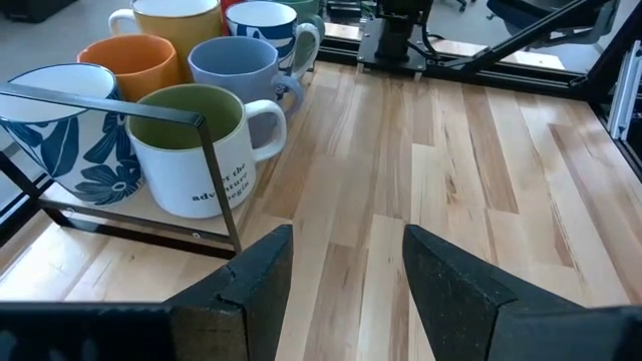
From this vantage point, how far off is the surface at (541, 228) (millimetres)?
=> Looks like 379 mm.
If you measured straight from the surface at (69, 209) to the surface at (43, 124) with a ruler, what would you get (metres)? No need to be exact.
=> Approximately 0.11 m.
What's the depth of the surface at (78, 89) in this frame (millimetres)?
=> Looks like 260 mm.
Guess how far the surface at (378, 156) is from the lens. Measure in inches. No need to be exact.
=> It's 18 in away.
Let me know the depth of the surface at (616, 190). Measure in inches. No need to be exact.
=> It's about 17 in away.
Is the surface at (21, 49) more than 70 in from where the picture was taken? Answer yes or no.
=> Yes.
